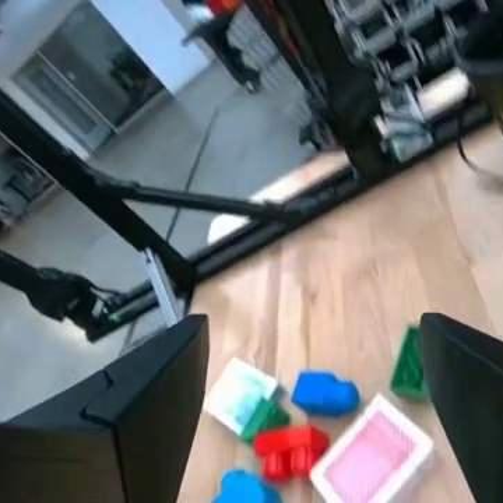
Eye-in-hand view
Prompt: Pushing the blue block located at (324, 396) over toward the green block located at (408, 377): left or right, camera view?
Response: right

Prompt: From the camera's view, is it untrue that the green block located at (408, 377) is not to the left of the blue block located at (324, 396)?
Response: no

